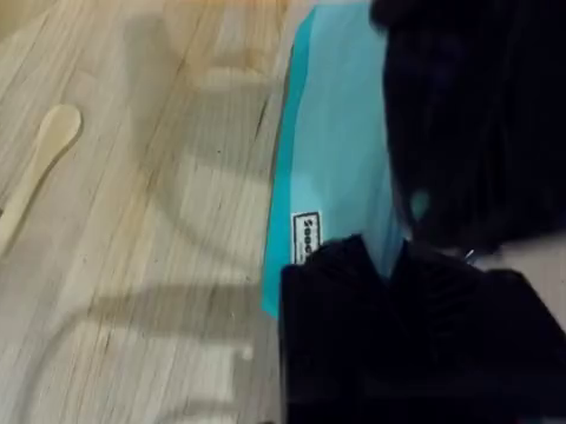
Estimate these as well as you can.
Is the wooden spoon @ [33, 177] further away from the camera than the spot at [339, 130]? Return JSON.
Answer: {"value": true}
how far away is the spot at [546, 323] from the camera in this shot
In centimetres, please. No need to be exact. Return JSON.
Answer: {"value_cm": 11}
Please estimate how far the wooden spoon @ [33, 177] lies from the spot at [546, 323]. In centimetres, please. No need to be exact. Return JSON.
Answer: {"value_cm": 29}
